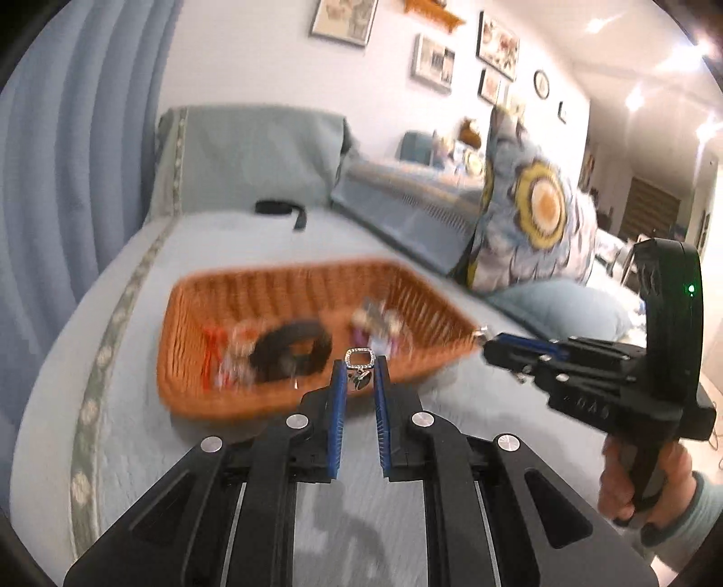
<question>how far the spot at pixel (257, 328) from the spot at pixel (480, 361)
I need it in m. Leave out the unit.</question>
<answer>0.275</answer>
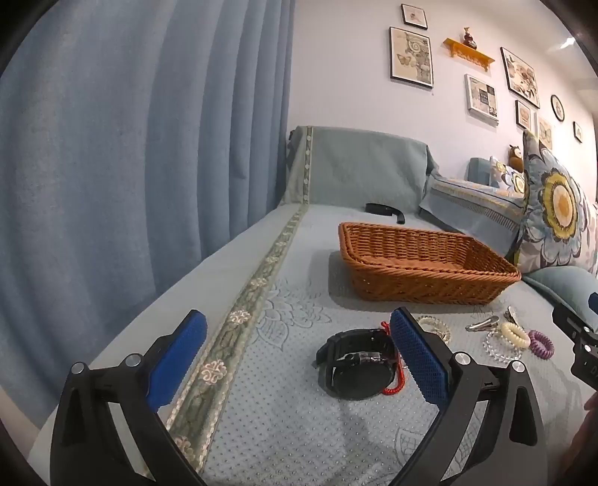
<question>how far the spot at pixel (400, 322) from the spot at pixel (303, 153)
I need it in m. Leave out the unit.</question>
<answer>1.218</answer>
